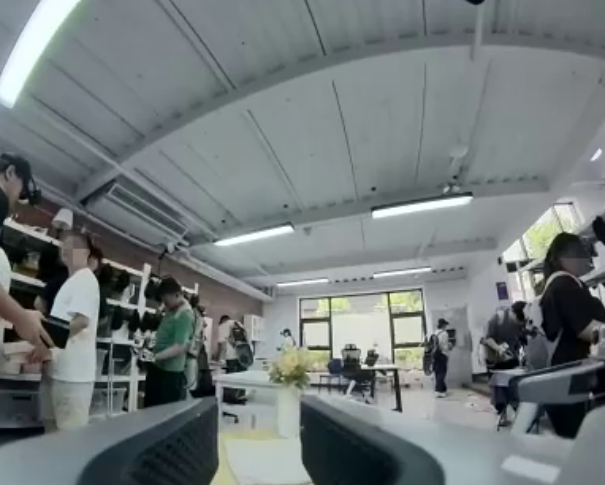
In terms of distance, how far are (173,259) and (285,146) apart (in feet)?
9.078

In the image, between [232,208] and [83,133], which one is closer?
[83,133]

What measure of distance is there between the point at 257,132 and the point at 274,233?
137.1 cm

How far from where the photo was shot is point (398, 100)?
1939mm

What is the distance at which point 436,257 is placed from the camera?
4577 millimetres

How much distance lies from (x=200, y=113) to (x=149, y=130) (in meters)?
0.651

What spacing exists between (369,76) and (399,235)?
298.8 centimetres

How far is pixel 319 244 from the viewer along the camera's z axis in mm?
4517

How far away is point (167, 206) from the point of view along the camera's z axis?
2.938 metres

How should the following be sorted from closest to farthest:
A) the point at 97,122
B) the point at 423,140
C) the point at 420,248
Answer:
the point at 97,122, the point at 423,140, the point at 420,248

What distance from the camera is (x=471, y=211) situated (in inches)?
137.62

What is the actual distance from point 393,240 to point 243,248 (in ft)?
9.343

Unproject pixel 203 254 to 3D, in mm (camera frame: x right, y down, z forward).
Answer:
(-2005, 208, 4572)

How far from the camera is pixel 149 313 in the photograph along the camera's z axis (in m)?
2.483

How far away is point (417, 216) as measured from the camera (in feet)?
12.024

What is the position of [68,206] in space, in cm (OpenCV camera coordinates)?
(-280.0, -56.0, 211.6)

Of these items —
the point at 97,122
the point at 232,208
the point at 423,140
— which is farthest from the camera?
the point at 232,208

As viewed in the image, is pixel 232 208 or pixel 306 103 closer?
pixel 306 103

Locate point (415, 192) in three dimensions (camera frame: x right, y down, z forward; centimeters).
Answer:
(148.5, -67.4, 307.6)

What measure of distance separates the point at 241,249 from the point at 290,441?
415.7 centimetres

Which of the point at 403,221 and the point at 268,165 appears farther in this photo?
the point at 403,221

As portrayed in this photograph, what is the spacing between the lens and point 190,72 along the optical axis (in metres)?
1.555

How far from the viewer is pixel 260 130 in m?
2.182
